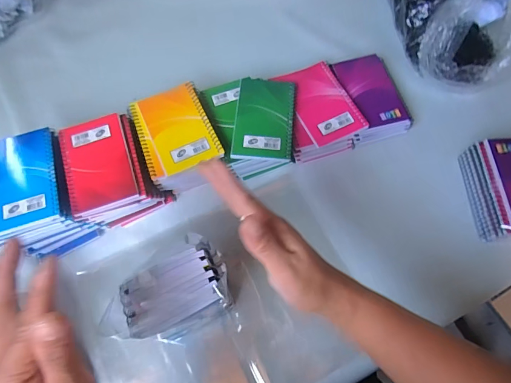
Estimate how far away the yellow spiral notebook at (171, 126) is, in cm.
48.5
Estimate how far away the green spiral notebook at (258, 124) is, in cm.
50.4
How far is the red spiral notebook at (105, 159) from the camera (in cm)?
45.9
